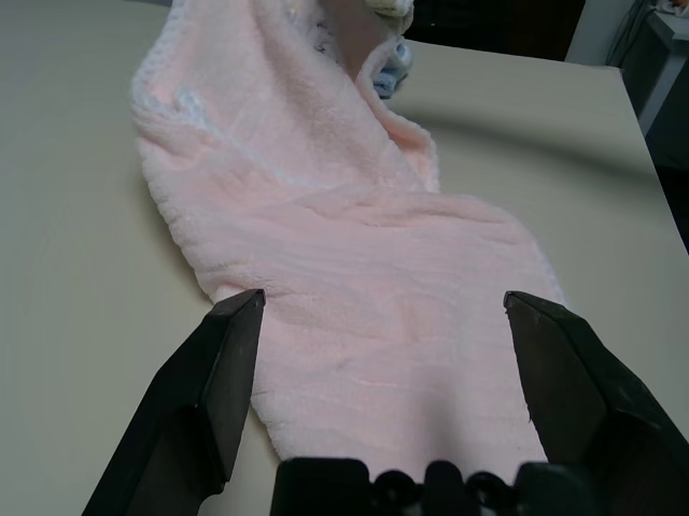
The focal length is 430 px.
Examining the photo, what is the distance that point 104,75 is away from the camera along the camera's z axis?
0.493 metres

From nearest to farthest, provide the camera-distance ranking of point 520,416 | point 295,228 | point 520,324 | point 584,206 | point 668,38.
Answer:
point 520,324 → point 520,416 → point 295,228 → point 584,206 → point 668,38

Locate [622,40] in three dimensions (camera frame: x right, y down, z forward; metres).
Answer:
(0.945, -0.749, 1.423)

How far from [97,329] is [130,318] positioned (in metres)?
0.015

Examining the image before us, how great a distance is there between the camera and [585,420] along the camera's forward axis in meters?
0.077

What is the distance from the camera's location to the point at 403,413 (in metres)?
0.171

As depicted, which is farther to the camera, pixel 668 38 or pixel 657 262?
pixel 668 38

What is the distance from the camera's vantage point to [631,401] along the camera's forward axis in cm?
7.1

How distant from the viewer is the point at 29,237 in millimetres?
253

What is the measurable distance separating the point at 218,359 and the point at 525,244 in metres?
0.212

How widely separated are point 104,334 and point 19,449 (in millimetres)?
55

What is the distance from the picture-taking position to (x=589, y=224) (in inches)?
11.31

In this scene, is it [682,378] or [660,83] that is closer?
[682,378]

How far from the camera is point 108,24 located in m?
0.699

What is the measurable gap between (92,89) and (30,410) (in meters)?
0.405

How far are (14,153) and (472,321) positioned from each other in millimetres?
368

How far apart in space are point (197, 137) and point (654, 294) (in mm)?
269

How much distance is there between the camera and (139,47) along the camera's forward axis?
596 millimetres

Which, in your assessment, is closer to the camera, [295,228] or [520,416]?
[520,416]

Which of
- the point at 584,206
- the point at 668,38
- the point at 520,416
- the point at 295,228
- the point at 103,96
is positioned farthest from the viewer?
the point at 668,38

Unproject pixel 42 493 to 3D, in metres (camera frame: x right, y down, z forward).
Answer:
(-0.103, 0.080, 0.143)

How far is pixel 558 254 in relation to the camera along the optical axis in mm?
260

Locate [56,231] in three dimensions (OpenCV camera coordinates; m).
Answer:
(-0.177, -0.018, 0.258)
